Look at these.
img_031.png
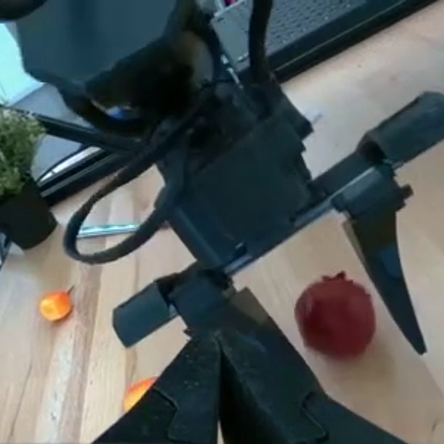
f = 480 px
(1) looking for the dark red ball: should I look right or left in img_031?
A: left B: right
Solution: B
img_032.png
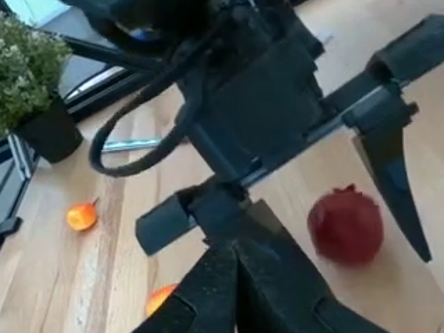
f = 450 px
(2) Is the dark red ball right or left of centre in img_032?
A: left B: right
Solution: B
